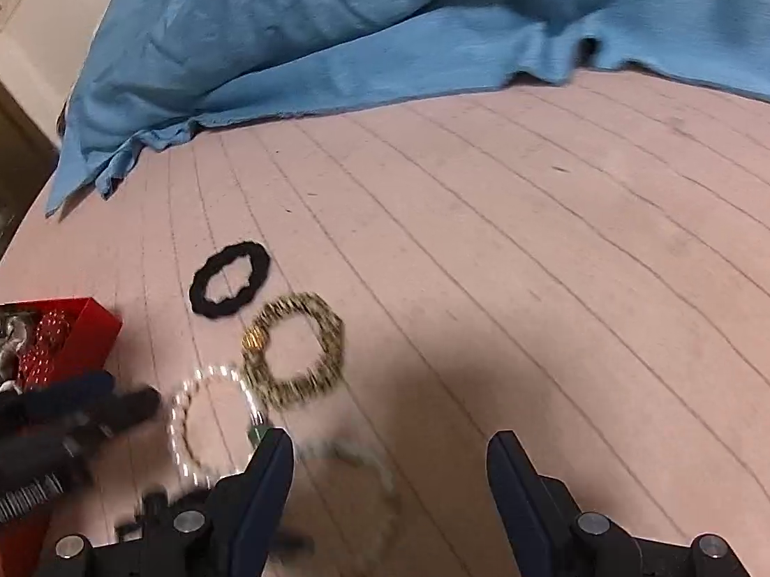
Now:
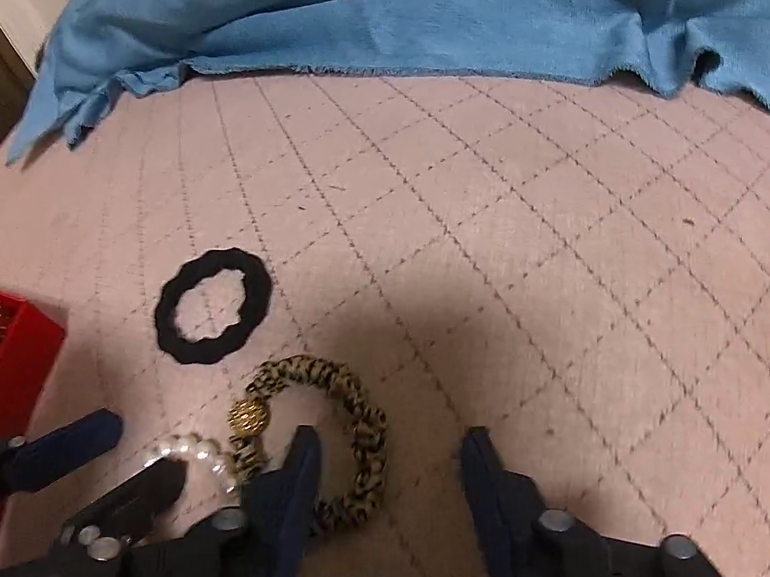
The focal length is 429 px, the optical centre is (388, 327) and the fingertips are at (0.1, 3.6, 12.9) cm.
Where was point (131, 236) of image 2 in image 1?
[167, 250]
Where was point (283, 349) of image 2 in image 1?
[278, 296]
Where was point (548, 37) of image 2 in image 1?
[468, 59]
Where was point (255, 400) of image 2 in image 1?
[259, 327]
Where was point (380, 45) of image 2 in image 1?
[341, 88]
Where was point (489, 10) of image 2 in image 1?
[420, 46]
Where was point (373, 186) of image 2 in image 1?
[337, 190]
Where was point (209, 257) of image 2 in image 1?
[226, 250]
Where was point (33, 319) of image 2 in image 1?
[95, 311]
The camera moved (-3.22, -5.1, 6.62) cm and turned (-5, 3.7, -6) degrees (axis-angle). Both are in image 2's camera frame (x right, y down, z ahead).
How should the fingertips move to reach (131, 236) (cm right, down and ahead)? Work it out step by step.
In image 1: (167, 250)
Lens distortion: noticeable, but triangulation still works here
Without the rotation = (167, 250) rotated by (5, -3.7, 6) degrees = (137, 181)
Parallax in y = 181 - 236 = -55 px
Pixels from centre = 181 - 327 = -146 px
Depth = (focal length × move down - pixels from centre × move ahead) / parallax = (429 × (-5.1) - (-146) × 6.62) / (-55) = (-2187.9 - (-966.52)) / (-55) = -1221.38 / (-55) = 22.2 cm
Right of the camera ≈ -15.6 cm
Down from the camera ≈ -5.5 cm
From the fingertips = (right, down, depth) - fingertips = (-15.6, -5.5, 22.2) - (0.1, 3.6, 12.9) = (-15.7, -9.1, 9.3) cm
Between the fingers? no
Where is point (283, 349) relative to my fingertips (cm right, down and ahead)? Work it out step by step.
In image 1: (278, 296)
Lens distortion: small
Without the rotation = (278, 296) rotated by (5, -3.7, 6) degrees = (253, 244)
Parallax in y = 244 - 349 = -105 px
Pixels from centre = 244 - 327 = -83 px
Depth = (focal length × move down - pixels from centre × move ahead) / parallax = (429 × (-5.1) - (-83) × 6.62) / (-105) = (-2187.9 - (-549.46)) / (-105) = -1638.44 / (-105) = 15.6 cm
Right of the camera = (x - centre x) × depth / focal length = (283 - 388) × 15.6 / 429 = -3.8 cm
Down from the camera = (y - centre y) × depth / focal length = (349 - 327) × 15.6 / 429 = 0.8 cm
From the fingertips = (right, down, depth) - fingertips = (-3.8, 0.8, 15.6) - (0.1, 3.6, 12.9) = (-3.9, -2.8, 2.7) cm
Between the fingers? no
